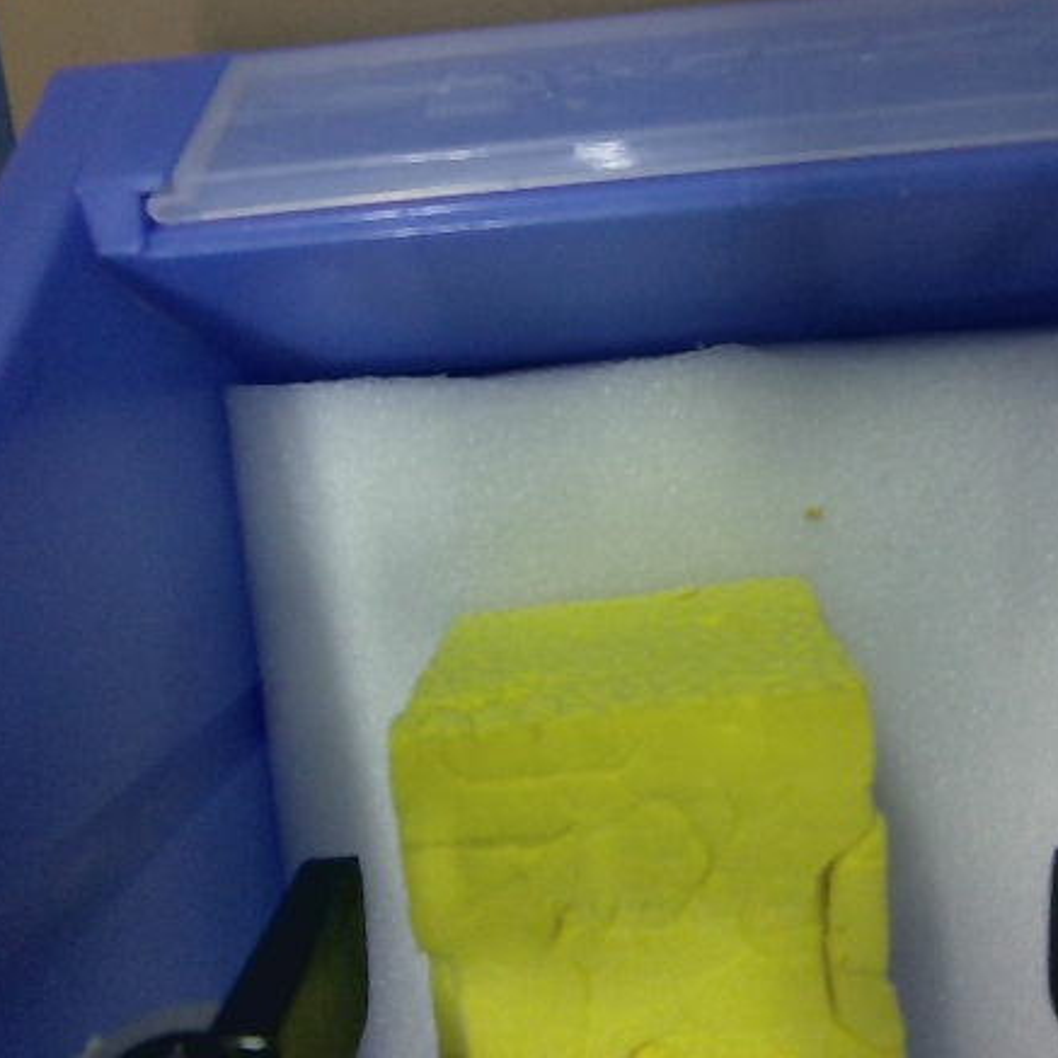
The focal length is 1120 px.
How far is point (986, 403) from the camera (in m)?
0.18
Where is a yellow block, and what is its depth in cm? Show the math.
Pixel: (642, 826)
Endpoints: (402, 861), (879, 813)
Span in the image = √((879 - 402)² + (861 - 813)²) = 479 px
Actual span ≈ 5.7 cm
Depth = focal length × actual span / span in the image = 1120 × 5.7 / 479 = 13.3 cm
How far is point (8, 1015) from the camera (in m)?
0.12
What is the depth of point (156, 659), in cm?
16.3
